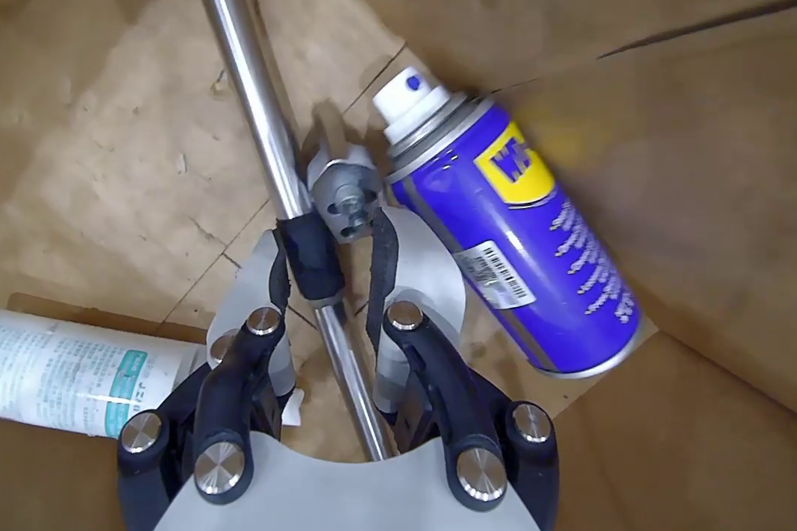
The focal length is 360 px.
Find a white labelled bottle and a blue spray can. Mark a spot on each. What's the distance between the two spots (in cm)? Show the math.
White labelled bottle: pixel (49, 368), depth ≈ 13.2 cm
Blue spray can: pixel (511, 232), depth ≈ 10.7 cm
Gap in the image plane ≈ 16.9 cm
Depth gap = 13.2 - 10.7 = 2.5 cm
Distance = √(gap in the image plane² + depth gap²) = √(16.9² + 2.5²) = 17.1 cm
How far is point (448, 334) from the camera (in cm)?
8.8
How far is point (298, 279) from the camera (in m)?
0.137
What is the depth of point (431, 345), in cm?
7.6
